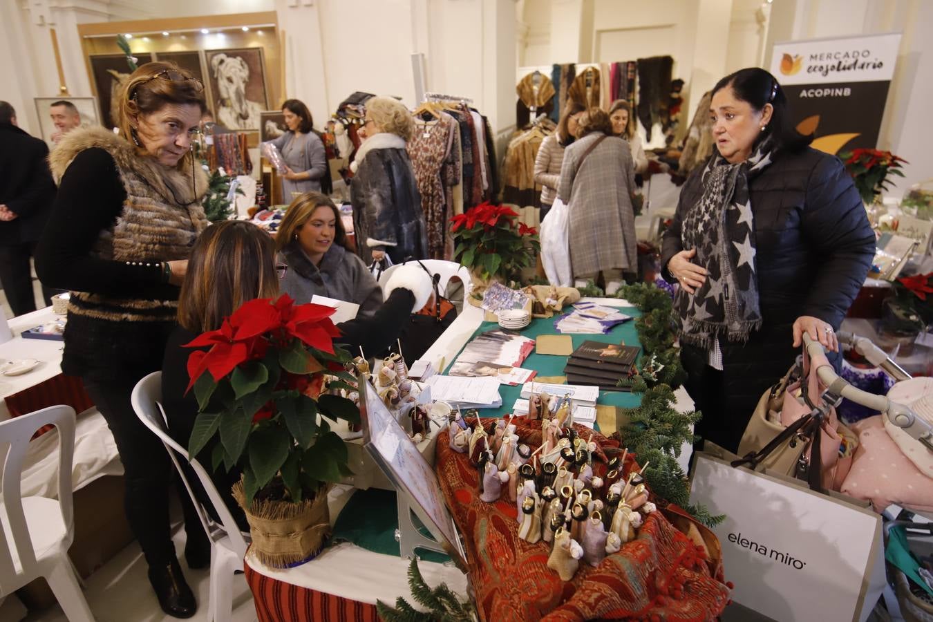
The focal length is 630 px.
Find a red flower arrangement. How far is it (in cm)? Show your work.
Pixel: (274, 395)
Edges: (256, 300), (290, 500)
Apparent size = sqrt((290 - 256)^2 + (500 - 300)^2) = 203 px
True size: about 39.6 cm
Distance = focal length * true size / apparent size = 630 * 39.6 / 203 = 122.9 cm
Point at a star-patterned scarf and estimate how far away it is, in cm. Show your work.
Pixel: (723, 255)
Edges: (710, 347), (762, 141)
Apparent size = sqrt((762 - 710)^2 + (347 - 141)^2) = 212 px
True size: about 70.6 cm
Distance = focal length * true size / apparent size = 630 * 70.6 / 212 = 209.8 cm
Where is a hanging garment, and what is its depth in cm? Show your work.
Pixel: (432, 176)
Edges: (430, 120), (434, 258)
Apparent size = sqrt((434 - 430)^2 + (258 - 120)^2) = 138 px
True size: about 104.2 cm
Distance = focal length * true size / apparent size = 630 * 104.2 / 138 = 475.7 cm
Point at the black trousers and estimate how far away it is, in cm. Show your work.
Pixel: (144, 472)
Edges: (110, 382), (173, 555)
Apparent size = sqrt((173 - 110)^2 + (555 - 382)^2) = 184 px
True size: about 59.3 cm
Distance = focal length * true size / apparent size = 630 * 59.3 / 184 = 203.0 cm
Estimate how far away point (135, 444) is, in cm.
199.5
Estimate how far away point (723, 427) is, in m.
2.32
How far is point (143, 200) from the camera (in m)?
1.93
